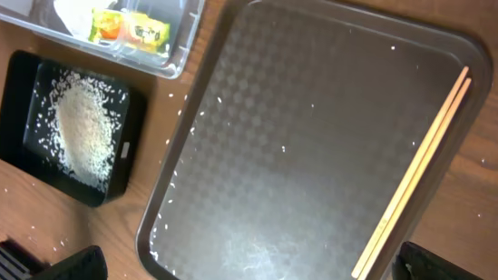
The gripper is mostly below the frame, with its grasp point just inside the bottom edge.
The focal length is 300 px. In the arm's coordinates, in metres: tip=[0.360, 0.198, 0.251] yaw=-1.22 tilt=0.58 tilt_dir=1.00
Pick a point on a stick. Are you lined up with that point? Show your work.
Stick: pixel (417, 158)
Where the gripper would land: (329, 198)
Offset right in the picture ≈ 0.088 m
Offset up in the picture ≈ 0.045 m
Picture right, in the arm's axes = (cos(yaw), sin(yaw)) = (cos(-1.22), sin(-1.22)) = (0.344, -0.939)
Picture up, in the arm's axes = (-sin(yaw), cos(yaw)) = (0.939, 0.344)
Move = offset right × picture right + offset up × picture up = 0.088 × (0.344, -0.939) + 0.045 × (0.939, 0.344) = (0.073, -0.067) m
Goal = tip + move = (0.360, 0.198) + (0.073, -0.067) = (0.433, 0.131) m
Length of the move = √(0.073² + (-0.067)²) = 0.099 m
Lined up (within 0.02 m)? 0.099 ≥ 0.02, so no
